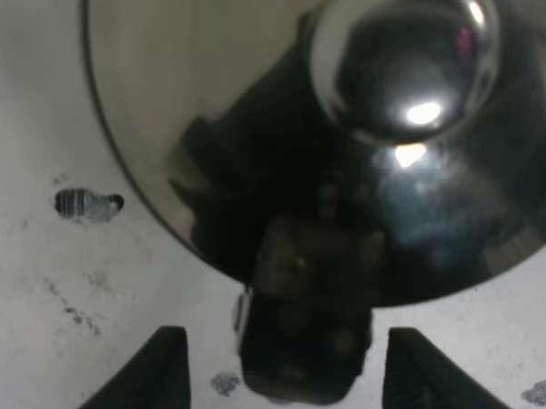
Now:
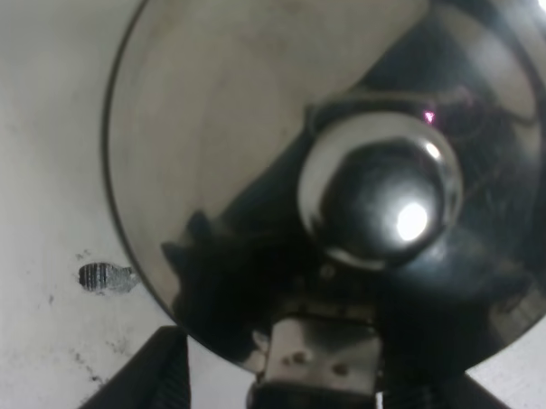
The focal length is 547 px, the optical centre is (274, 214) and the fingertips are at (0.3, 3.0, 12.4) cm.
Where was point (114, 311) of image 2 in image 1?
[91, 241]
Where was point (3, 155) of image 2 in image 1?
out of view
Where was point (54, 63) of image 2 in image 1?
out of view
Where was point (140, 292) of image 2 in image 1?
[121, 222]
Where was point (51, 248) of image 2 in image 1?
[26, 171]
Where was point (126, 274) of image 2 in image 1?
[105, 203]
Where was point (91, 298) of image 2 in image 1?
[68, 226]
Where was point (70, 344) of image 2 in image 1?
[44, 274]
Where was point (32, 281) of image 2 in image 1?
[8, 206]
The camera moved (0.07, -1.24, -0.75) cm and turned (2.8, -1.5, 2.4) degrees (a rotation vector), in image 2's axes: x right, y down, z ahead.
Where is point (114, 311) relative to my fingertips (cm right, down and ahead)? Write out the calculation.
Match in image 1: (91, 241)
Lens distortion: small
With the camera's turn undone = (91, 241) rotated by (-2.8, 1.5, -2.4) degrees = (108, 275)
Parallax in y = 275 − 311 = -36 px
Pixels from centre = 275 − 214 = 61 px
Depth = (focal length × move down − pixels from centre × move ahead) / parallax = (547 × (-1.24) − 61 × (-0.75)) / (-36) = (-678.28 − (-45.75)) / (-36) = -632.53 / (-36) = 17.6 cm
Right of the camera = (x − centre x) × depth / focal length = (114 − 274) × 17.6 / 547 = -5.1 cm
Down from the camera = (y − centre y) × depth / focal length = (311 − 214) × 17.6 / 547 = 3.1 cm
From the fingertips = (right, down, depth) − fingertips = (-5.1, 3.1, 17.6) − (0.3, 3.0, 12.4) = (-5.4, 0.1, 5.2) cm
Is that point where the fingertips would close? no
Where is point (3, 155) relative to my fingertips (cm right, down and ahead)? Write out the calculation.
Match in image 1: out of view, so can't triangulate
Depth ≈ 17.1 cm
Right of the camera = (x − centre x) × depth / focal length = (3 − 274) × 17.1 / 547 = -8.5 cm
Down from the camera = (y − centre y) × depth / focal length = (155 − 214) × 17.1 / 547 = -1.8 cm
From the fingertips = (right, down, depth) − fingertips = (-8.5, -1.8, 17.1) − (0.3, 3.0, 12.4) = (-8.8, -4.8, 4.7) cm
Is that point where the fingertips would close? no
